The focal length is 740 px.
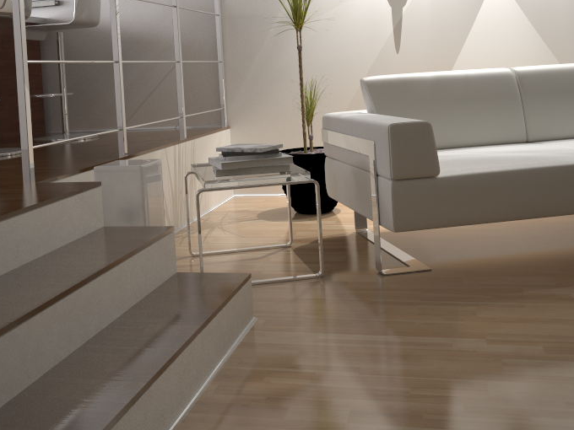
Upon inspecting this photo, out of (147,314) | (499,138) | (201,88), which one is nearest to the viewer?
(147,314)

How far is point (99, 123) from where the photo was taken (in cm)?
491

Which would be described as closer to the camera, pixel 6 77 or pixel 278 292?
pixel 278 292

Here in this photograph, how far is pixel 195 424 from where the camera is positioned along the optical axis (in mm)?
1767

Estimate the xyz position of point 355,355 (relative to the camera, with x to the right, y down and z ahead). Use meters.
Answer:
(0.19, 0.37, 2.12)

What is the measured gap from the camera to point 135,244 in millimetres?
2206

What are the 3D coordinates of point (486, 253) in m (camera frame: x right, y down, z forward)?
(0.80, 0.15, 3.09)

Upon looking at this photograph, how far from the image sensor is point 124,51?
15.6 feet

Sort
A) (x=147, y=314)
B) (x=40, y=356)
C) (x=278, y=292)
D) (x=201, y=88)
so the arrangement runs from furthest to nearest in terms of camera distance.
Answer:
(x=201, y=88) > (x=278, y=292) > (x=147, y=314) > (x=40, y=356)

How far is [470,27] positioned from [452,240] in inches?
61.8

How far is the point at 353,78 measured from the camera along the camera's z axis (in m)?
4.48

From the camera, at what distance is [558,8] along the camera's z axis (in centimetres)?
415

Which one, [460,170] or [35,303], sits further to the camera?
[460,170]

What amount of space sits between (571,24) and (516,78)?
103cm

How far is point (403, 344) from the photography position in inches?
85.8

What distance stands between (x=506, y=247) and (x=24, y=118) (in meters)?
1.98

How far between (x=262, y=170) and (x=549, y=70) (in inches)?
61.1

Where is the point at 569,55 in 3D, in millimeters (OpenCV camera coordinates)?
(1614, -909, 4191)

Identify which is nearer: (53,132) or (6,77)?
(6,77)

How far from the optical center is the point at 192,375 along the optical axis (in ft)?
6.20

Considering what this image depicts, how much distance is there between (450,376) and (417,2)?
9.51 feet

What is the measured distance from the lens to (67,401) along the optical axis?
154cm

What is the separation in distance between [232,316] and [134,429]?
2.23 ft
